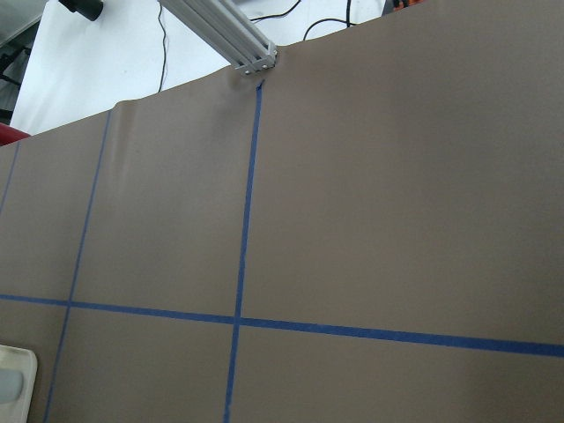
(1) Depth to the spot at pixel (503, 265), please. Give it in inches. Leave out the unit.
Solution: 14.9
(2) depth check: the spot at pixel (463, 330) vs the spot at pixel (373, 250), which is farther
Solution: spot at pixel (373, 250)
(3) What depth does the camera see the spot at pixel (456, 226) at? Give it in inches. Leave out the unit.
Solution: 16.2
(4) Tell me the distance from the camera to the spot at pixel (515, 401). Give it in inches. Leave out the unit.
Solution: 13.6
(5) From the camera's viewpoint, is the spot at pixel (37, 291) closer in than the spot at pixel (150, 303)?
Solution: no
